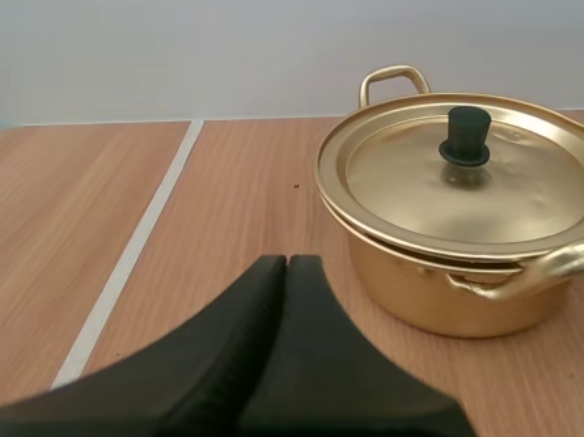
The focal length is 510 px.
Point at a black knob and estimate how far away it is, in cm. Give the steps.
Location: (464, 148)
Edges: (464, 166), (466, 106)
Apparent size = √((466 - 464)² + (166 - 106)²) = 60 px
True size ≈ 3.2 cm
Distance from the camera = focal length · true size / apparent size = 510 · 3.2 / 60 = 27.2 cm
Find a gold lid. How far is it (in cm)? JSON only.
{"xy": [554, 185], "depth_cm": 26.3}
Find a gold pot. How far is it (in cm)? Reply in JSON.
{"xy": [473, 203], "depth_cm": 24.9}
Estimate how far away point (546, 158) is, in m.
0.286
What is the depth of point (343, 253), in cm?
33.2
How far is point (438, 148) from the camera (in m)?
0.287
